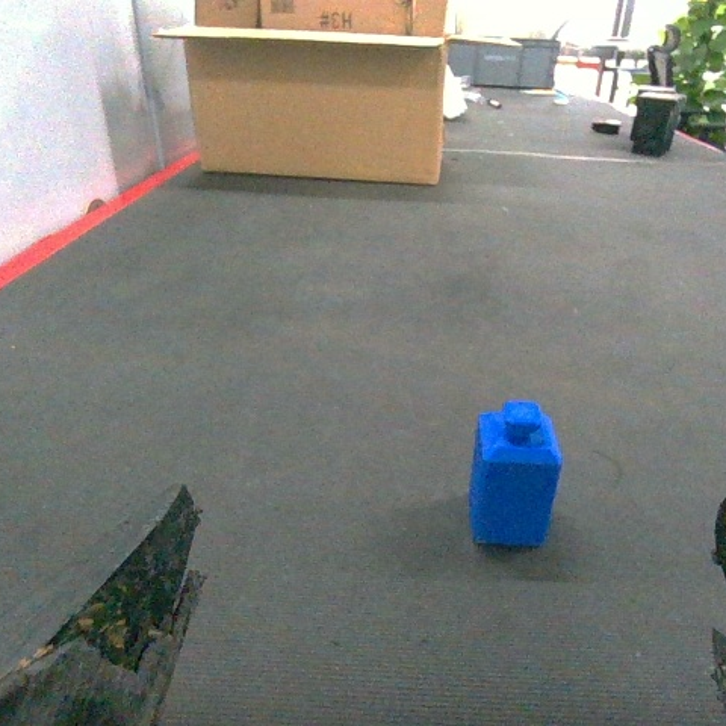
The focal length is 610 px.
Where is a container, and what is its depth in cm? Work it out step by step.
Pixel: (518, 460)
Endpoints: (473, 470), (559, 476)
Span in the image = √((559 − 473)² + (476 − 470)²) = 86 px
Actual span ≈ 4.9 cm
Depth = focal length × actual span ÷ span in the image = 610 × 4.9 ÷ 86 = 34.8 cm
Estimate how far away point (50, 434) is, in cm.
46.5
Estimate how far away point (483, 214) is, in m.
1.01
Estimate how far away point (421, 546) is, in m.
0.38
